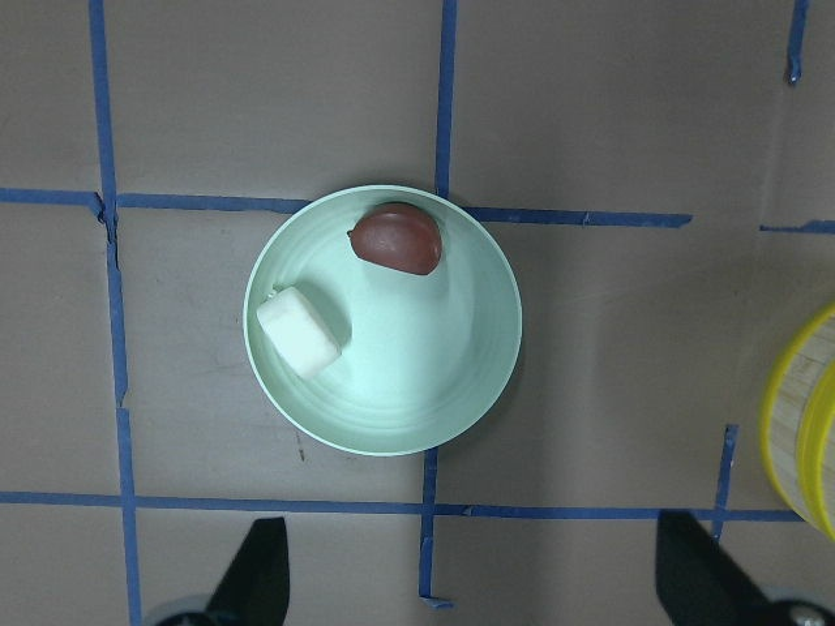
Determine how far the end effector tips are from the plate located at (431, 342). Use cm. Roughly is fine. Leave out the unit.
30
